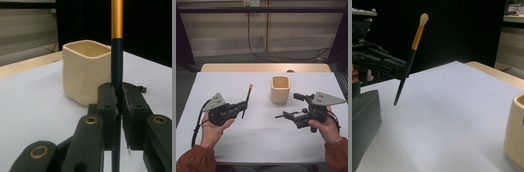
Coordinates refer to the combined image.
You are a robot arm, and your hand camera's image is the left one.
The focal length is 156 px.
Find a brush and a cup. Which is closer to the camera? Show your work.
Brush: at (116, 21), depth: about 8.4 cm
Cup: at (84, 71), depth: about 27.3 cm
Comparison: 8.4 < 27.3
Closer: brush
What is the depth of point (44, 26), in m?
1.592
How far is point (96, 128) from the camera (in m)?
0.061
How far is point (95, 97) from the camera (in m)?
0.312
